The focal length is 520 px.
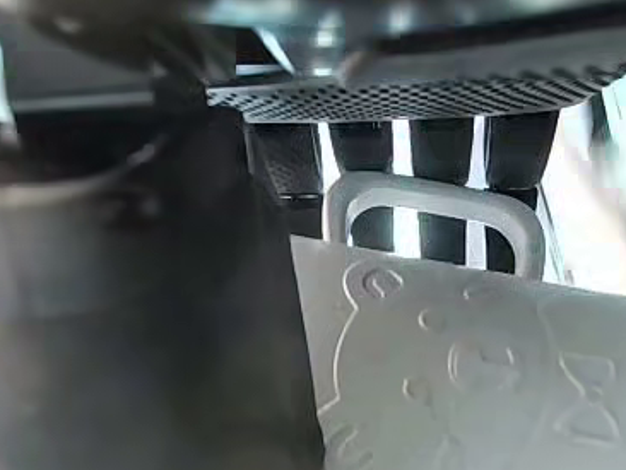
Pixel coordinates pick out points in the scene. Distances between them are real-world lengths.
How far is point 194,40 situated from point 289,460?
4.7 cm

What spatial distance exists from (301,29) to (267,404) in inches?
1.55

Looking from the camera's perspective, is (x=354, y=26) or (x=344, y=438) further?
(x=344, y=438)

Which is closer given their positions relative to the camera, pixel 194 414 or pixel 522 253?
pixel 194 414

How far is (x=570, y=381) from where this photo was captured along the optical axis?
7.4 centimetres

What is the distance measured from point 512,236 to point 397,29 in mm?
76

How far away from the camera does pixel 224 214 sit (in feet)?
0.179

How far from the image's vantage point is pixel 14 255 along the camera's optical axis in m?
0.046

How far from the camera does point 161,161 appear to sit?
4.9 cm

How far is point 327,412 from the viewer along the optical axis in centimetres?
7.6

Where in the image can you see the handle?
(437, 205)

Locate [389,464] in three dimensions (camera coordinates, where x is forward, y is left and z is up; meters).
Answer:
(0.073, -0.011, -0.034)

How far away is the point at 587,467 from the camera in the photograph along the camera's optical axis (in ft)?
0.223

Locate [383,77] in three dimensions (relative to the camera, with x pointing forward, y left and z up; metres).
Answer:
(0.061, -0.008, 0.018)

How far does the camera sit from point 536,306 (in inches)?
3.28

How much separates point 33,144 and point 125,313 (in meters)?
0.016

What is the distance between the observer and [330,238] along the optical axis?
0.124 meters

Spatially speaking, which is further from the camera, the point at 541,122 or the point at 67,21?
the point at 541,122
